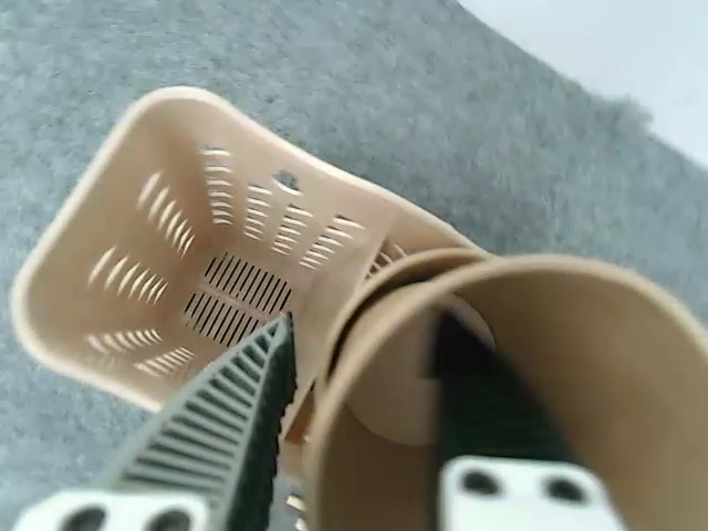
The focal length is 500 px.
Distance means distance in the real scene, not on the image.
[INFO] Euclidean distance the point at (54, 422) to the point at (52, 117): 15.8 cm
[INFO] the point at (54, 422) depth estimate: 25.1 cm
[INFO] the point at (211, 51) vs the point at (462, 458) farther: The point at (211, 51)
